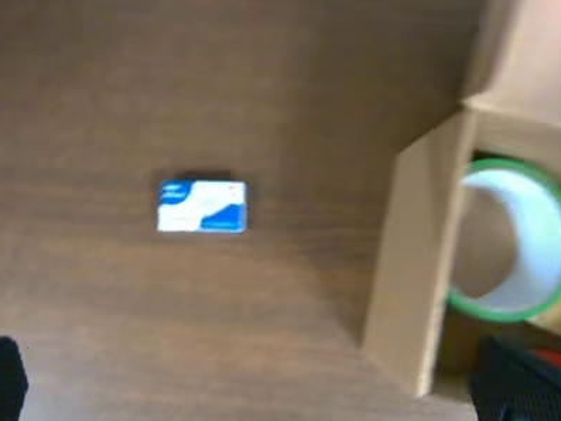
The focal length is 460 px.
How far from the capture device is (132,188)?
0.303m

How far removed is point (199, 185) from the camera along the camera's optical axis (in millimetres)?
289

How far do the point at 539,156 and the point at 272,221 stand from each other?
160 millimetres

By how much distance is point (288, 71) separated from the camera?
12.49 inches

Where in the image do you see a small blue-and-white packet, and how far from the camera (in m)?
[201,206], 0.287 m

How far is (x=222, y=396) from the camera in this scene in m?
0.293

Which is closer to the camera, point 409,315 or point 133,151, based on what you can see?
point 409,315

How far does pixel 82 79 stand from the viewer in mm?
309

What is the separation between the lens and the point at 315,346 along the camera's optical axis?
29.9 cm

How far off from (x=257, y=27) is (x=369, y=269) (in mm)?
184

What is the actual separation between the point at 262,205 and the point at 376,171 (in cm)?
8.0

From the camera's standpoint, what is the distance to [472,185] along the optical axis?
307 mm

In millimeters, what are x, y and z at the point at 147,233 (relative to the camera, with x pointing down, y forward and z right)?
(15, 301, -88)

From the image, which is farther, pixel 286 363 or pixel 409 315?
pixel 286 363

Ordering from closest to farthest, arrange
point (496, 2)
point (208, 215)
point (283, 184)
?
point (496, 2)
point (208, 215)
point (283, 184)

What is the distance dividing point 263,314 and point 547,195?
0.596 ft

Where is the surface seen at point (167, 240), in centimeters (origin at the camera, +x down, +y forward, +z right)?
(2.0, 30.1, -7.5)

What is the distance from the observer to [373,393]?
0.298 meters
